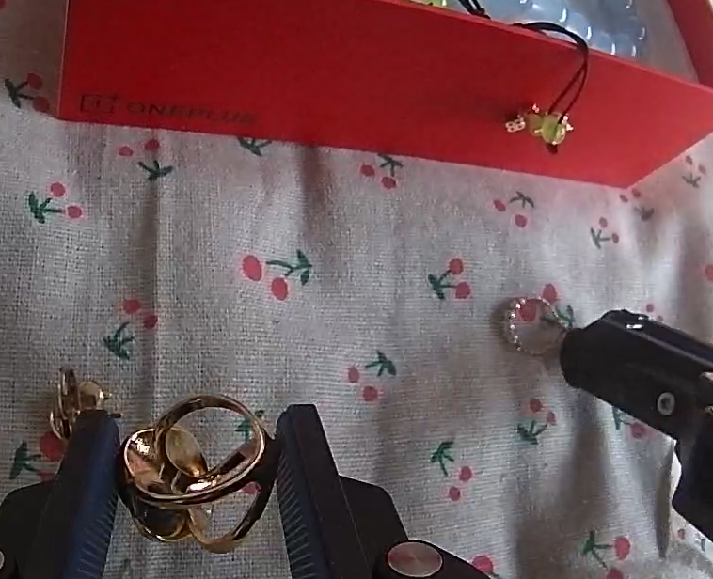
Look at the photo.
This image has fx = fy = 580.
**Question:** Depth of the point at 223,557 from the viewer? Measure in metres. Format: JSON
**Answer:** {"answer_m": 0.133}

**Question:** Q: distance between the point at 603,226 and the point at 526,211? Measure in metres. Format: JSON
**Answer:** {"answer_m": 0.031}

**Question:** How distant is the point at 320,118 from the point at 486,184? Measure in metres. Format: JSON
**Answer:** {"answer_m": 0.055}

**Question:** i need the depth for the point at 229,393
Measure in metres. Format: JSON
**Answer:** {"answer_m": 0.143}

**Question:** From where this photo was taken, how far away is the point at 486,184? Measure in metres. Format: JSON
**Answer:** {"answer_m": 0.190}

**Question:** What's the camera depth reading for the point at 526,211? Measure in metres. Format: JSON
**Answer:** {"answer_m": 0.193}

**Question:** Please report the distance between the lens and the point at 603,226. Measure in metres. Format: JSON
**Answer:** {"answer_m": 0.205}

**Question:** Are the camera and the point at 13,252 separated by more than 0.059 meters? Format: JSON
**Answer:** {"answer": true}

